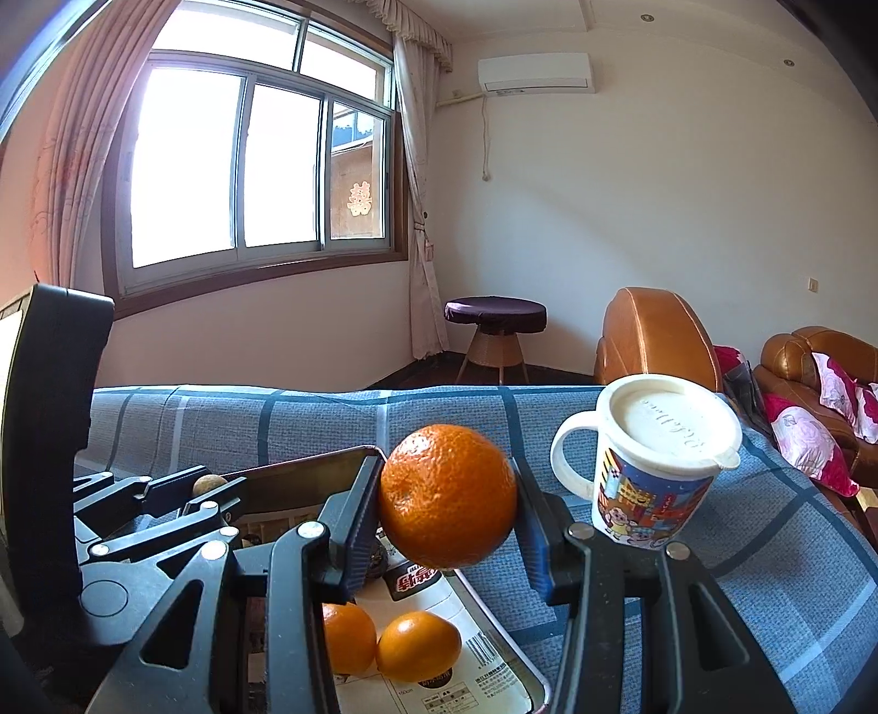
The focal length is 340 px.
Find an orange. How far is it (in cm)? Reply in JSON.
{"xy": [446, 489], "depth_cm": 8.9}
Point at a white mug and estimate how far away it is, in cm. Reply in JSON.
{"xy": [665, 435], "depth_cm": 16.3}
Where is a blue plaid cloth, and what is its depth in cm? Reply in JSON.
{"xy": [157, 430], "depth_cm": 24.6}
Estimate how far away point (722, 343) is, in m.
1.734
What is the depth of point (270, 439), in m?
0.253
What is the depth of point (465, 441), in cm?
10.0
